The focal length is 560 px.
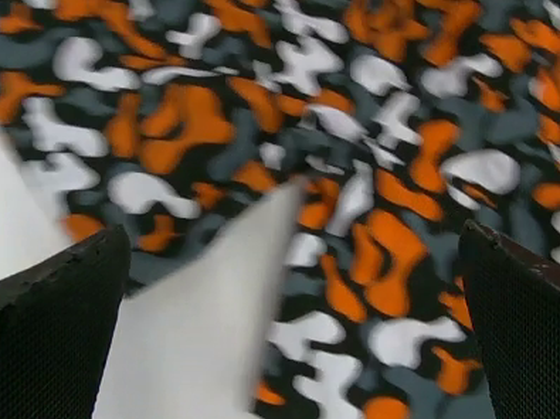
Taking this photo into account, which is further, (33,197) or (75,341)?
(33,197)

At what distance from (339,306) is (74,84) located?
0.797 ft

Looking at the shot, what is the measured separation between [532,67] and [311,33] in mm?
181

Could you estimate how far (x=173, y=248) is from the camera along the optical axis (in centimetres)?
35.9

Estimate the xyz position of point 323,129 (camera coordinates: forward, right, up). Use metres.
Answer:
(0.398, 0.032, 0.058)

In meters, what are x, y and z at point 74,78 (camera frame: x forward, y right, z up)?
(0.398, -0.149, 0.095)

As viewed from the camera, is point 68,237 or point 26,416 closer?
point 26,416

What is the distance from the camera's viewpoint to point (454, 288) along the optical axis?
361 millimetres

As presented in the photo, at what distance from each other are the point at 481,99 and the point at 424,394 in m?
0.222

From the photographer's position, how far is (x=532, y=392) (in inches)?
4.16

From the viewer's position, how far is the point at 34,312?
100mm

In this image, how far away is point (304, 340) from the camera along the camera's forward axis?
1.112 ft

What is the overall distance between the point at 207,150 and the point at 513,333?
0.967 ft

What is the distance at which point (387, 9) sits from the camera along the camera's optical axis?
0.443 meters

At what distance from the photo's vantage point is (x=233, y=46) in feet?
1.370

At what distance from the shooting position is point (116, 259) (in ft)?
0.474

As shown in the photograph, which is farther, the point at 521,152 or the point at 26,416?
the point at 521,152
